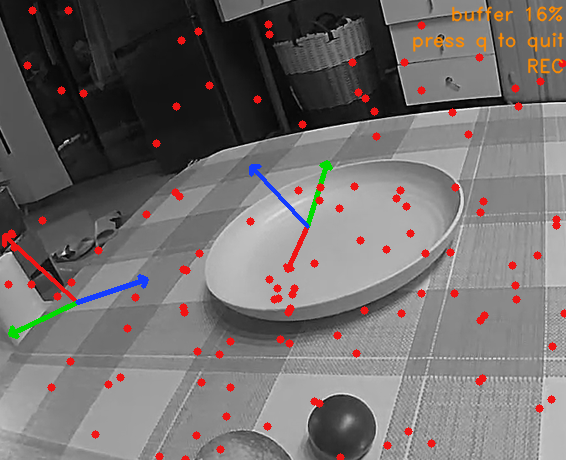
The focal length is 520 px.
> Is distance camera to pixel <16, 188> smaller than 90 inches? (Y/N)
N.
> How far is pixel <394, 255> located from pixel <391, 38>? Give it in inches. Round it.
67 inches.
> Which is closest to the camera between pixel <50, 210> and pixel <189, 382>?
Pixel <189, 382>.
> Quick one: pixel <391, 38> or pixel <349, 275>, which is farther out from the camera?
Pixel <391, 38>.
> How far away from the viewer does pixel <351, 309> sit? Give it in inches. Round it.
13 inches.
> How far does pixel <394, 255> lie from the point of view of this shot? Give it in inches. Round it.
14 inches.
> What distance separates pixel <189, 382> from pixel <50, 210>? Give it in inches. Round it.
123 inches.
